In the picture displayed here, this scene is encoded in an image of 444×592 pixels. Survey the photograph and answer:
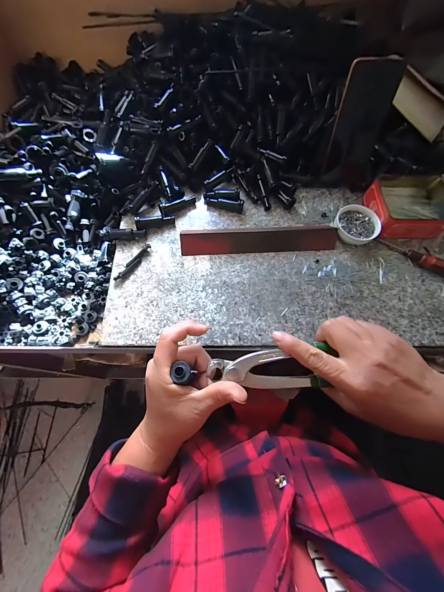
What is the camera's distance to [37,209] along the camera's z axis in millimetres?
402

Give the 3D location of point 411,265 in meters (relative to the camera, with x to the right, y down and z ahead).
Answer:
(0.324, -0.053, 0.416)

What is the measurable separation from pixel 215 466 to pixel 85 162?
52.5 centimetres

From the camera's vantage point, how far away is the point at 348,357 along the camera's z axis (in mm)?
215

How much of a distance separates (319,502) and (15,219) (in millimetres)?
537

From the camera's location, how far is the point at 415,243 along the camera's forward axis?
437mm

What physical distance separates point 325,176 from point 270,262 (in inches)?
8.57

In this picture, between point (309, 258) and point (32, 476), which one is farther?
point (32, 476)

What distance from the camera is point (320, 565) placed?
18.2 centimetres

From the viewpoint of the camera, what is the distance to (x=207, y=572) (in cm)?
18.1

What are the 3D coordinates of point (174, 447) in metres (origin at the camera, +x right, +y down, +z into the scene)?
(-0.046, 0.148, 0.237)

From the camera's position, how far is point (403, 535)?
0.598 feet

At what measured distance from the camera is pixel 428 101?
0.485m

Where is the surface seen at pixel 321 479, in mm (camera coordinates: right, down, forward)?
(93, 170, 226)

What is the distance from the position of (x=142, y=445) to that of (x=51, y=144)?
18.45 inches

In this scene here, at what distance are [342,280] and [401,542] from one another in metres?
0.308

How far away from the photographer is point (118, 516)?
0.229 metres

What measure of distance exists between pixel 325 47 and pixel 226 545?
2.318 ft

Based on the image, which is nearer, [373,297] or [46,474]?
[373,297]

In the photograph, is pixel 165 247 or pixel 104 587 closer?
pixel 104 587

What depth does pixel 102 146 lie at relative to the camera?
1.387 ft

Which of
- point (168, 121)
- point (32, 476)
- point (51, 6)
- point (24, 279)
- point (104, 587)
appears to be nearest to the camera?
point (104, 587)

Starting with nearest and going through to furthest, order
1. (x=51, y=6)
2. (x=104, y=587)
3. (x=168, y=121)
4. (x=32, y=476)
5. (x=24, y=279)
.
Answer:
(x=104, y=587) < (x=24, y=279) < (x=168, y=121) < (x=51, y=6) < (x=32, y=476)
